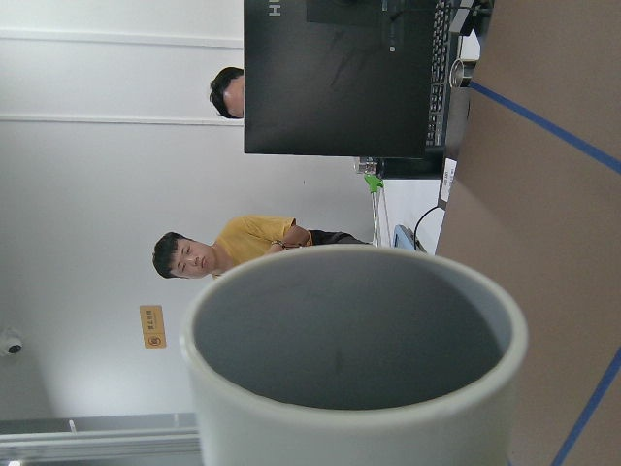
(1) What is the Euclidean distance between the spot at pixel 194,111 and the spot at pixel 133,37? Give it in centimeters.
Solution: Around 47.1 cm.
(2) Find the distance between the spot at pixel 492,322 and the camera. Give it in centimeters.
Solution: Its depth is about 12.5 cm.
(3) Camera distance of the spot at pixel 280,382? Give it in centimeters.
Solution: I'd say 14.8 cm.
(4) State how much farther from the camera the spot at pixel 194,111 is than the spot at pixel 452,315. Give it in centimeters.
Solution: Depth difference is 240.7 cm.
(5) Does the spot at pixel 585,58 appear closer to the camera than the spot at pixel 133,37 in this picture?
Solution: yes
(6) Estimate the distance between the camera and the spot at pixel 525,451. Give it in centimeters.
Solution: The spot at pixel 525,451 sits about 55.3 cm away.
